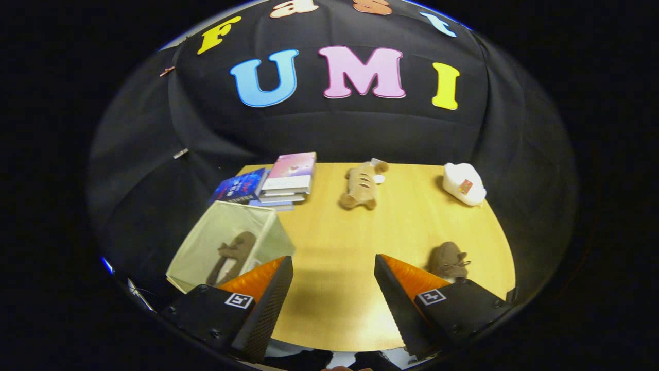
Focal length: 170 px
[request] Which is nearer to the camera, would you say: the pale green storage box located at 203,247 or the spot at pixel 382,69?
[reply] The pale green storage box located at 203,247, it seems.
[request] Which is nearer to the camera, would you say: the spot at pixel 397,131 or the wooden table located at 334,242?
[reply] The wooden table located at 334,242, it seems.
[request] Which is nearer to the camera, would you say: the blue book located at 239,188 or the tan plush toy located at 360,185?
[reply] The tan plush toy, it seems.
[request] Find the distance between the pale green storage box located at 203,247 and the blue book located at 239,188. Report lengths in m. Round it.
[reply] roughly 0.35 meters
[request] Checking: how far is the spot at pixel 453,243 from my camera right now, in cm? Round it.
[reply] It's about 31 centimeters away.
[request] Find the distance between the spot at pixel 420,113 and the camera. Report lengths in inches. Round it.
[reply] That's 25 inches.
